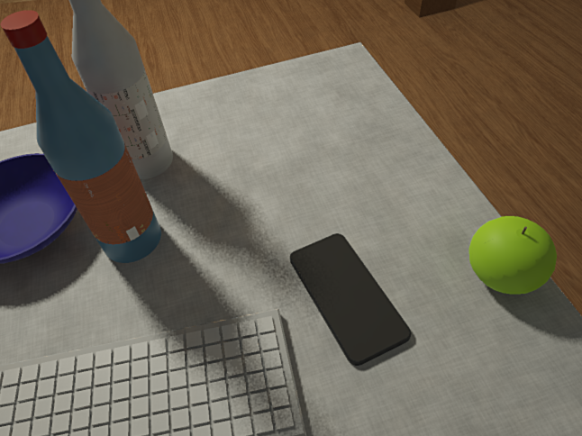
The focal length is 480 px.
- Which of the bowl located at (5, 212) and the keyboard located at (124, 403) is the camera farther from?
= bowl
- I want to know how far the phone located at (350, 299) is from the camera. Measure in cm. Leave out the unit.
= 52.8
- Let me know the depth of the bottle located at (85, 148). Measure in cm. Leave out the unit.
= 43.7
- Tell me if pixel (328, 350) is nearer to the camera than 23 centimetres.
= Nope
- How far is pixel (417, 43) from me, looking through this camera? Measure in cm. Leave out the unit.
= 221.9
- am i right that pixel (140, 221) is further from camera than pixel (61, 129)
= Yep
- Find the depth of pixel (34, 214). Measure in cm. Leave out the unit.
= 63.1
- What depth does the camera see pixel (77, 151) at? Measure in cm. Leave out the unit.
= 43.5
